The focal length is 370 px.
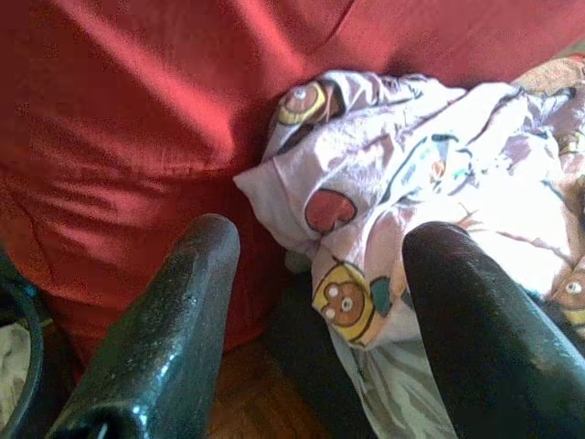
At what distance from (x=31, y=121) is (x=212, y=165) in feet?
0.532

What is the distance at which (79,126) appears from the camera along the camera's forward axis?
0.893ft

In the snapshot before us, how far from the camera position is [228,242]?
91 mm

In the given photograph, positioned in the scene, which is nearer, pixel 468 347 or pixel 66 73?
pixel 468 347

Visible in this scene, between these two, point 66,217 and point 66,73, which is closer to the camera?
point 66,73

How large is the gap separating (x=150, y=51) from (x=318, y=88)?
193 millimetres

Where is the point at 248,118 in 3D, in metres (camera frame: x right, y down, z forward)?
(-0.046, -0.101, 0.369)

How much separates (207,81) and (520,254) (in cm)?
33.1

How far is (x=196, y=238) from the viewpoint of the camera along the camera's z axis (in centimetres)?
8.5

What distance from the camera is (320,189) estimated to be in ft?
1.307

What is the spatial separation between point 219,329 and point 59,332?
20.96 inches

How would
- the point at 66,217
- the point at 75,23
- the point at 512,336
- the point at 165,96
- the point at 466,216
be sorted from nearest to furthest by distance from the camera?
the point at 512,336, the point at 75,23, the point at 165,96, the point at 66,217, the point at 466,216

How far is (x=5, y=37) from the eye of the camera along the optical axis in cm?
20.5

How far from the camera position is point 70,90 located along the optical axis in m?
0.243

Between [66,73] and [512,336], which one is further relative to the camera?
[66,73]

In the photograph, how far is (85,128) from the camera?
27.5 cm

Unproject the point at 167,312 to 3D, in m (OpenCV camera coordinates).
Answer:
(-0.021, 0.016, 0.062)

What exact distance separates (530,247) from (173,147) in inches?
14.32

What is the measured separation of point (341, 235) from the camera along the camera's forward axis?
41.9 centimetres

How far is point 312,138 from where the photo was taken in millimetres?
398

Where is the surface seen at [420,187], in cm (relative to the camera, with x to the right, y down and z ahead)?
(14.8, -3.8, 42.8)

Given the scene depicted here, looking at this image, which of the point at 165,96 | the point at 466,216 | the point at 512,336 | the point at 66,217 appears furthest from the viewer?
the point at 466,216

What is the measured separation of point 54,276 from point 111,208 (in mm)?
130
